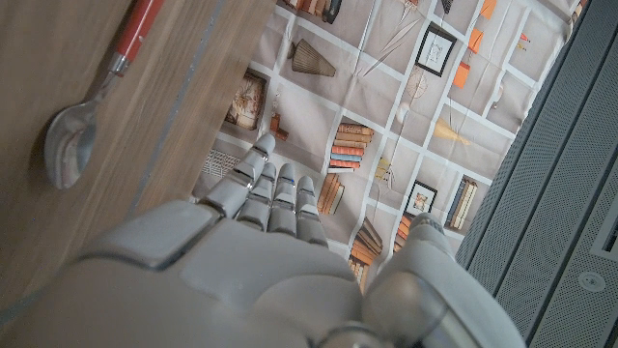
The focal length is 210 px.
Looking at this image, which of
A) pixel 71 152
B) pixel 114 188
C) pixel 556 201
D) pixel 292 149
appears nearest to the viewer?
pixel 71 152

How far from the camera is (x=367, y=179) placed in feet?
2.18

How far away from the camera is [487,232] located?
53.40 inches

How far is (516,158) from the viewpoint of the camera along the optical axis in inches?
54.85

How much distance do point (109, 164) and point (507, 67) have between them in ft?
3.28

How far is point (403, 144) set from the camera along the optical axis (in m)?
0.66

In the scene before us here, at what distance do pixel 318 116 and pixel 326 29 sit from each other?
0.21 meters

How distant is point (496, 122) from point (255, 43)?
77.9 cm

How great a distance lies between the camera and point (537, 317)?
102.0 centimetres

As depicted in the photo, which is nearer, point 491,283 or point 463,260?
point 491,283

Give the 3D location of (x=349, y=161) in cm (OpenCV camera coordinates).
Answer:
(10.9, -5.5, 64.7)

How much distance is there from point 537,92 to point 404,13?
0.53 meters

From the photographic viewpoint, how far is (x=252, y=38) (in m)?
0.50

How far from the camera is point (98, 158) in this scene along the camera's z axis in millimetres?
209

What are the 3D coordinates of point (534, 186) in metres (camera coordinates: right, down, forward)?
(1.288, 0.024, 1.247)

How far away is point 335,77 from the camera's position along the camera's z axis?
23.64 inches

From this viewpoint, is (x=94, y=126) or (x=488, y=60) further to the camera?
(x=488, y=60)

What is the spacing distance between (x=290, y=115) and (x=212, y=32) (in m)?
0.29

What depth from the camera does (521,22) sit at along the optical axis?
0.66 meters

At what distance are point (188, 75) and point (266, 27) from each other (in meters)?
0.35

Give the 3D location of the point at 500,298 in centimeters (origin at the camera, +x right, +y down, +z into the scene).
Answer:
(102.0, 58.5, 116.6)

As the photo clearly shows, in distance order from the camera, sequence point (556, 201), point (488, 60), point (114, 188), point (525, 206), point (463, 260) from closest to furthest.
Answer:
point (114, 188)
point (488, 60)
point (556, 201)
point (525, 206)
point (463, 260)

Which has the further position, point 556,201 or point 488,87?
point 556,201
